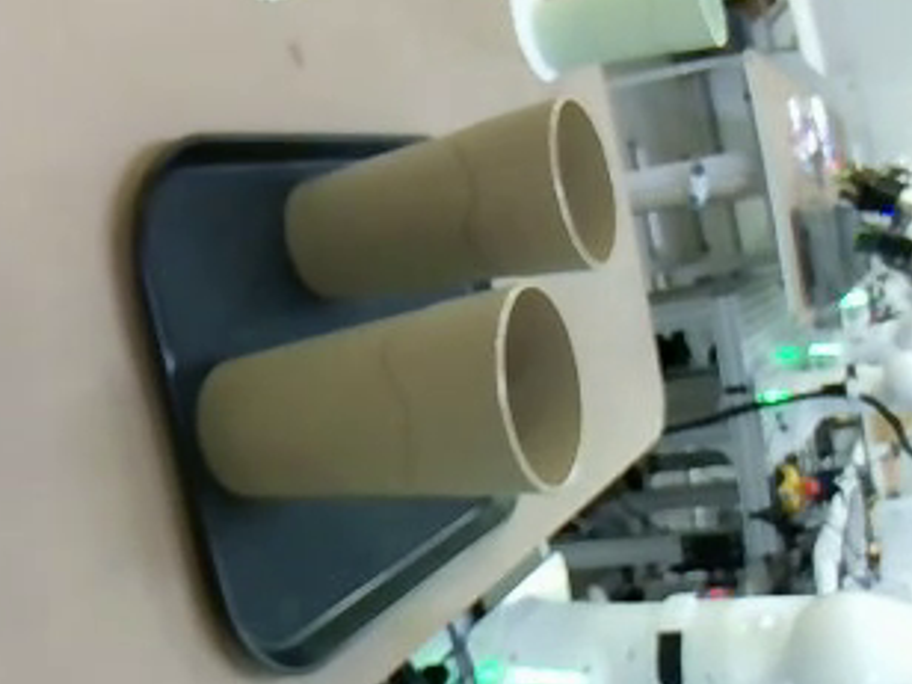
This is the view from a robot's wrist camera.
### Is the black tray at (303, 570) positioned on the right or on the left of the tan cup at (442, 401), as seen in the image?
left

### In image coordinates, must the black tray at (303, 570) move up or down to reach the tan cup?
up

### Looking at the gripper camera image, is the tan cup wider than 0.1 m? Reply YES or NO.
NO

